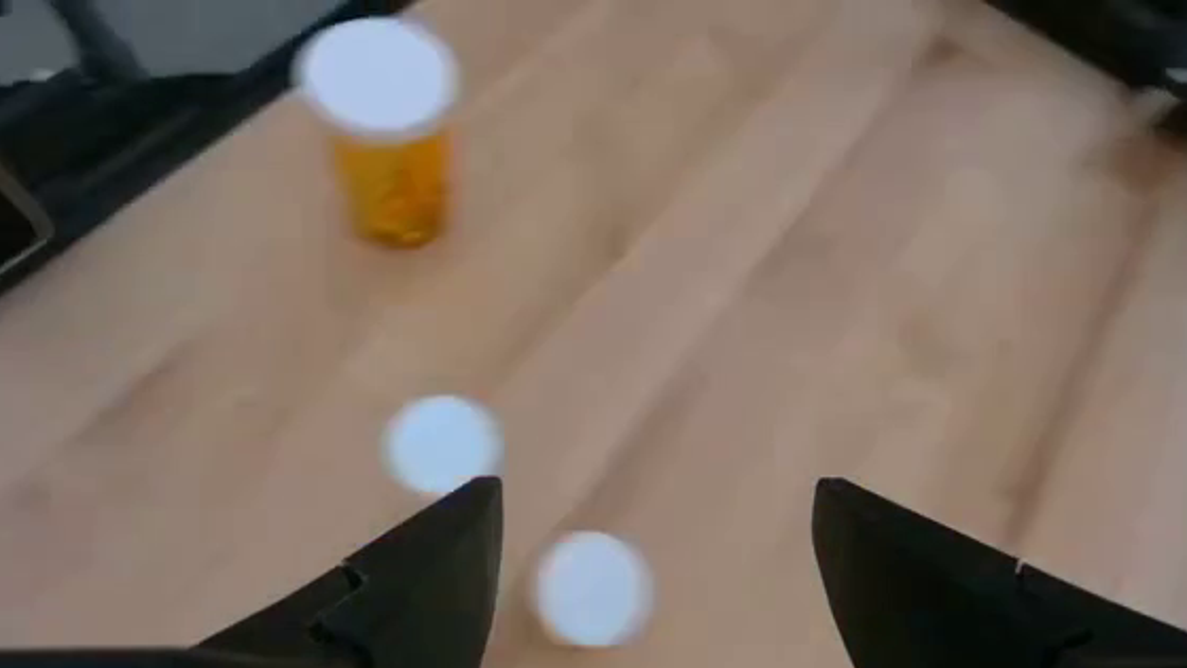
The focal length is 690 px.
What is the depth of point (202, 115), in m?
0.26
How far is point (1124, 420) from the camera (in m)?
0.28
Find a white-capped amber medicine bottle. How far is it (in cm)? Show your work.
Position in the image: (378, 77)
Opposite edges: (334, 153), (452, 104)
Size in pixels = sqrt((452 - 334)**2 + (153 - 104)**2) = 128 px
Real size ~ 4.1 cm
Distance = focal length * real size / size in pixels = 690 * 4.1 / 128 = 22.1 cm
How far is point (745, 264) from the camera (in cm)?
27.8
